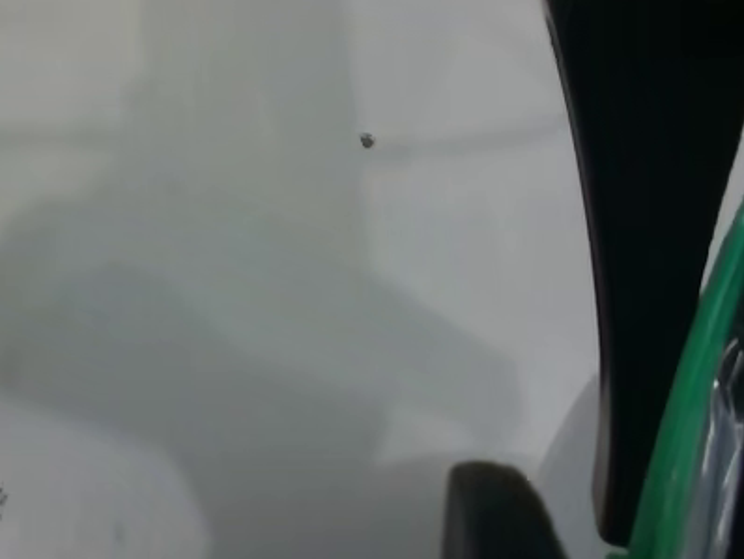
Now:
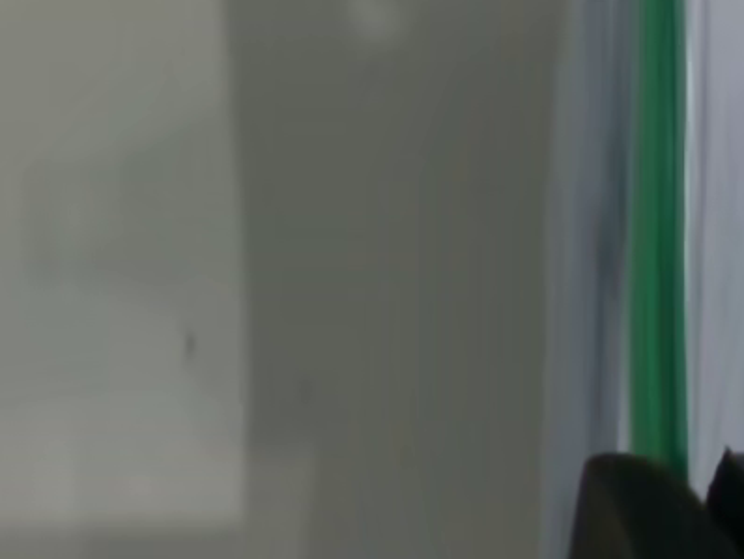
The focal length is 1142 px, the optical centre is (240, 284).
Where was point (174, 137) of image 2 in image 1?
out of view
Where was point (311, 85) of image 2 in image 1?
[109, 243]
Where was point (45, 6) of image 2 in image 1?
out of view
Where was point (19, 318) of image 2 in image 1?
out of view
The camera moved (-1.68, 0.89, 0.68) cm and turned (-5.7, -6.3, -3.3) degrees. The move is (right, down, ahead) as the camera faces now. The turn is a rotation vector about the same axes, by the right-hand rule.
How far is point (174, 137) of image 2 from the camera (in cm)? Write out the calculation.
In image 1: out of view, so can't triangulate
Depth: about 26.2 cm
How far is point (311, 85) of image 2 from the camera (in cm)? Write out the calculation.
In image 1: (109, 243)
Lens distortion: small
Corrected for the turn = (109, 243) rotated by (5.7, 6.3, 3.3) degrees = (240, 125)
Shift in x = 240 - 311 = -71 px
Pixels from centre = 240 - 240 = 0 px
Depth = (focal length * move right - pixels from centre * move ahead) / shift = (1142 * (-1.68) - 0 * 0.68) / (-71) = (-1918.56 - 0) / (-71) = -1918.56 / (-71) = 27.0 cm
